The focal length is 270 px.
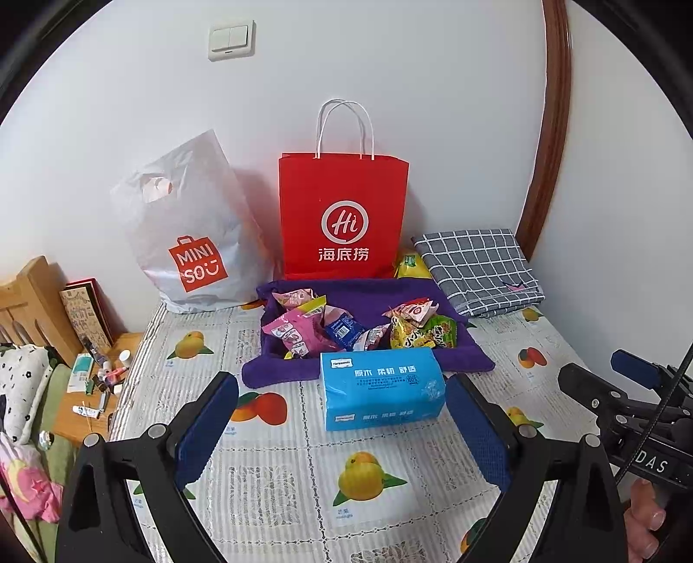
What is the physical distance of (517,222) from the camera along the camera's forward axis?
65.8cm

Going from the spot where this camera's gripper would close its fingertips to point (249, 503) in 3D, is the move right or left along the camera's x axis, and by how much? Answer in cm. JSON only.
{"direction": "left", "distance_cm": 10.1}

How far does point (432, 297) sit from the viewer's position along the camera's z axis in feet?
1.68

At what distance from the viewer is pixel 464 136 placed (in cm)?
48.3

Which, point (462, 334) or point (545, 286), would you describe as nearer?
point (462, 334)

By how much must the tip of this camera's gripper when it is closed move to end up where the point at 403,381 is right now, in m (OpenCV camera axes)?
(0.074, 0.063, 0.176)

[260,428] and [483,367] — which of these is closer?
[260,428]

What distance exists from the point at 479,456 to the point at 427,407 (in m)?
0.25

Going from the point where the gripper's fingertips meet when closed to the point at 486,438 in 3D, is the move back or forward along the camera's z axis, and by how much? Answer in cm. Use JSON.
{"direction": "back", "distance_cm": 6.0}

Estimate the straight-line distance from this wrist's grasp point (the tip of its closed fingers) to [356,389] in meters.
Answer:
0.18

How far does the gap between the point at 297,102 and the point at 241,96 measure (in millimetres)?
110

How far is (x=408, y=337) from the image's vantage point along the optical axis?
0.40 metres

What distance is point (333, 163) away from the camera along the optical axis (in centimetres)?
39.4

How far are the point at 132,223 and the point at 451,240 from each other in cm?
67.6

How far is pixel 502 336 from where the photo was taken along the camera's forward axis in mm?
463

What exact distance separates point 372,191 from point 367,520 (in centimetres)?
48.0

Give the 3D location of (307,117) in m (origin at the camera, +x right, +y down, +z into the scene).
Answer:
(-0.066, -0.350, 0.418)

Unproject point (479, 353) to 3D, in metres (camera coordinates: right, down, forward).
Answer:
(0.222, 0.084, 0.384)

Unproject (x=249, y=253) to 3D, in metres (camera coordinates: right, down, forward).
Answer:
(-0.161, -0.083, 0.439)

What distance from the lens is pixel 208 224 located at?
370 millimetres

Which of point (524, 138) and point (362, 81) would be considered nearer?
point (362, 81)

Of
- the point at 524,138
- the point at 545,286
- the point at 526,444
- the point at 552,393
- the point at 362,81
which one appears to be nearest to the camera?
the point at 526,444

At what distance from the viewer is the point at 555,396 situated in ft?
1.10

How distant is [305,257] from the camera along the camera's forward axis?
0.49 meters

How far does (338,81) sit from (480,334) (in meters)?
0.56

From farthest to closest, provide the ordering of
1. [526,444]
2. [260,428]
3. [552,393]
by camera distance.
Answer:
[552,393], [260,428], [526,444]

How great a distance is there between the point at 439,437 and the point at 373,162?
432 millimetres
